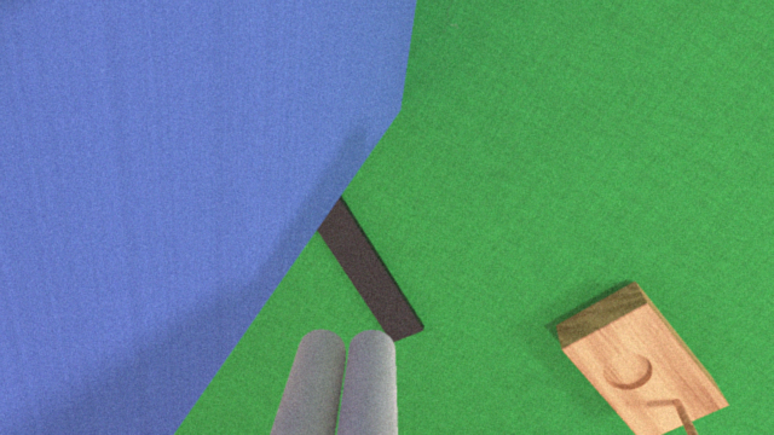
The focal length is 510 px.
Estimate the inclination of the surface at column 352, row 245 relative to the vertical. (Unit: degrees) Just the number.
90

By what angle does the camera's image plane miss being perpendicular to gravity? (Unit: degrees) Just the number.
25

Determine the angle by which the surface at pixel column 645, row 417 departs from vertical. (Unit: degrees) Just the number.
90

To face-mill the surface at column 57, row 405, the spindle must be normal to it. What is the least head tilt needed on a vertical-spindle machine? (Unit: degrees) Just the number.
90

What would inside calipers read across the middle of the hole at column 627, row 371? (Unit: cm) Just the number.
2

